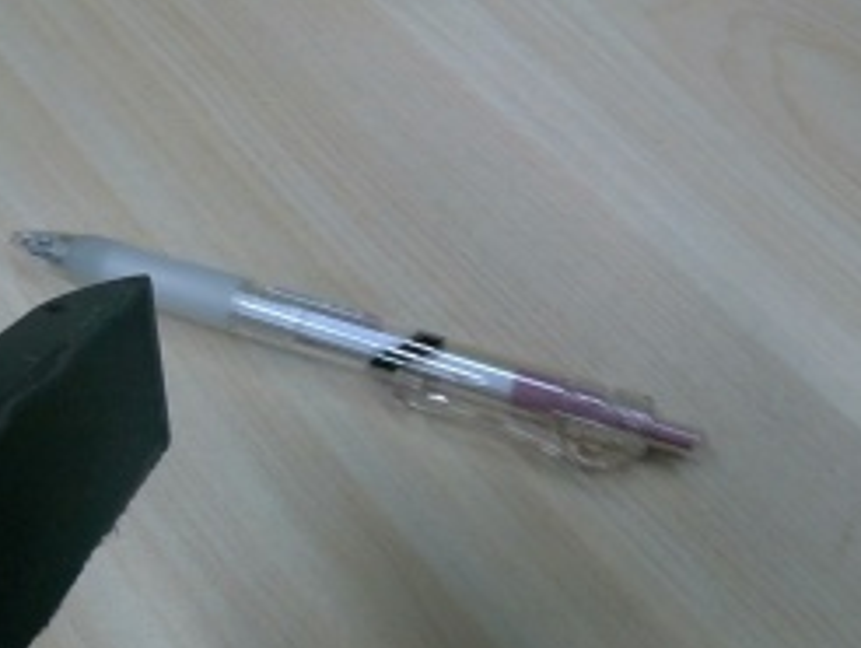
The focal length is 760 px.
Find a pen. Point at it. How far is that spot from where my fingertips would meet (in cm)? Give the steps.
Where the fingertips would meet: at (521, 292), depth ≈ 11.2 cm
Pen: at (593, 425), depth ≈ 14.6 cm
Forward = object depth - fingertip depth = 14.6 - 11.2 = 3.4 cm
Right of the fingertips ≈ 1.7 cm
Down from the fingertips ≈ 2.7 cm
Total distance = √(forward² + right² + down²) = √(3.4² + 1.7² + 2.7²) = 4.7 cm
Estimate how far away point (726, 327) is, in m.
0.16
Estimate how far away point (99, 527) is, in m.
0.07
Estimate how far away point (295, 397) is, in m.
0.15
